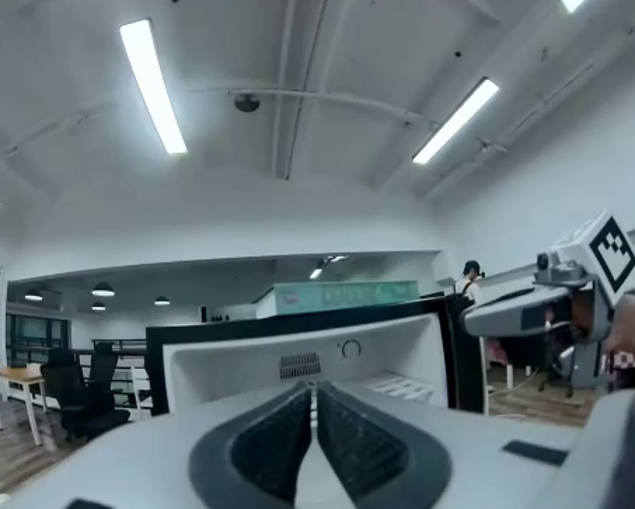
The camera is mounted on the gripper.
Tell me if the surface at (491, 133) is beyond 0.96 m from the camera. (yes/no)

Yes.

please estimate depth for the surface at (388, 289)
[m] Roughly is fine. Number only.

0.29

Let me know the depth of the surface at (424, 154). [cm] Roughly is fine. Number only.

213

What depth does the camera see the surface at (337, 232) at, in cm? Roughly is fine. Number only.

286

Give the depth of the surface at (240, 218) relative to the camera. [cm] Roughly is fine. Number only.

255

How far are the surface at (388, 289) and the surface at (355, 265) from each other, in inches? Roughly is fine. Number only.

140

